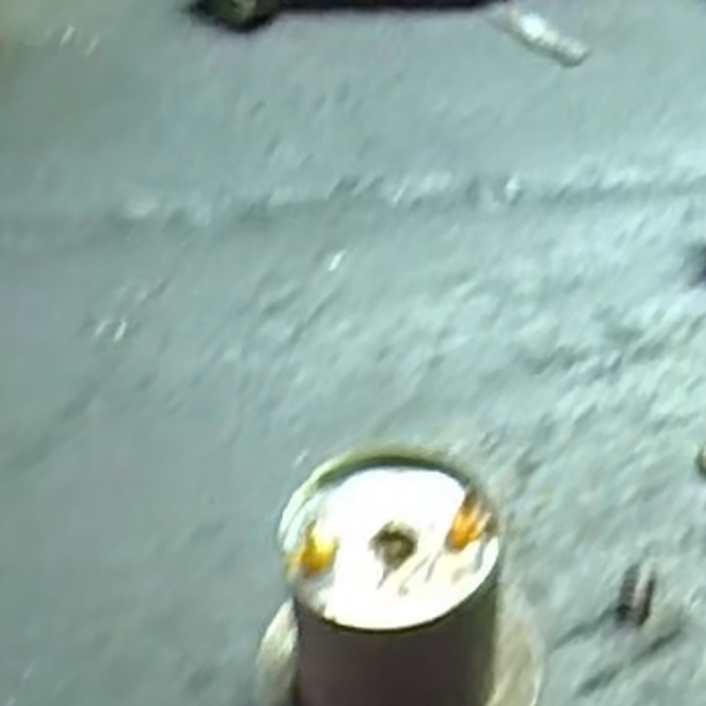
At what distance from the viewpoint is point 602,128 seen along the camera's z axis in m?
0.530

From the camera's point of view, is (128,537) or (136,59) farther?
(136,59)

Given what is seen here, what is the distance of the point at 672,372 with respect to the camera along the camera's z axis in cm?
43.7

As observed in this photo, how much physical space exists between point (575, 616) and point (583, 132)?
231 millimetres

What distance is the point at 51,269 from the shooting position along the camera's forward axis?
47.8 cm

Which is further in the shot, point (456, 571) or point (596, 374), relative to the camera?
point (596, 374)

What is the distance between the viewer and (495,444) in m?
0.415

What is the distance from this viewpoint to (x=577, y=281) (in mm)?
466

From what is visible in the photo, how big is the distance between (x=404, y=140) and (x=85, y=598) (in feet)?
0.750

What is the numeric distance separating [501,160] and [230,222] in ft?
0.363

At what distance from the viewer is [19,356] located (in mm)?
448

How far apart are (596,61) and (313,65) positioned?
0.411ft

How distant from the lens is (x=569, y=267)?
47.0 cm

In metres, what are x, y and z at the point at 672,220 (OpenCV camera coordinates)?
(0.123, -0.051, 0.488)

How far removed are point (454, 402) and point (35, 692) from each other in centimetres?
15.4

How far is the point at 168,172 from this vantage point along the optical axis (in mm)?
514

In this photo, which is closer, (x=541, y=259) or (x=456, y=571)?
(x=456, y=571)

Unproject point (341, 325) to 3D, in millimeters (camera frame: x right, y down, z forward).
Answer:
(-3, -10, 453)

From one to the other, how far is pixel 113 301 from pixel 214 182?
2.86 inches

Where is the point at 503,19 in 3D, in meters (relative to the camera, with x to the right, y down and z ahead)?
(0.069, -0.154, 0.585)

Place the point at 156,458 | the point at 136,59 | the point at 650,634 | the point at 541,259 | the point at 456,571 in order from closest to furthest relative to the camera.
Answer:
1. the point at 456,571
2. the point at 650,634
3. the point at 156,458
4. the point at 541,259
5. the point at 136,59

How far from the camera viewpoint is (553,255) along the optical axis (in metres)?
0.475

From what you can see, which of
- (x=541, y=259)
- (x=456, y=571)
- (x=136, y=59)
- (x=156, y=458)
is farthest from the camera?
(x=136, y=59)
